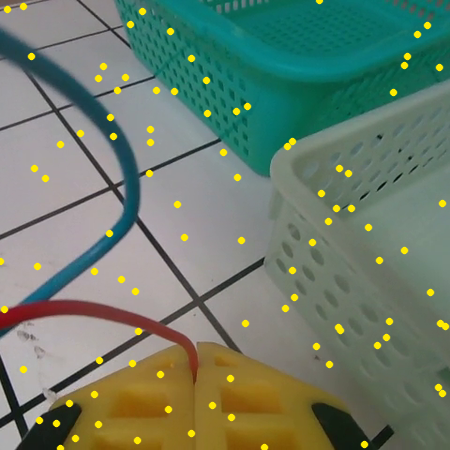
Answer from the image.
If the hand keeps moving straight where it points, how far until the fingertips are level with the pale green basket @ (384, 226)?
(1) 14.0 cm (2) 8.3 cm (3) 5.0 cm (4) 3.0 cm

1

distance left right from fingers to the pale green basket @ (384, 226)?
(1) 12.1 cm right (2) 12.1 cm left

1

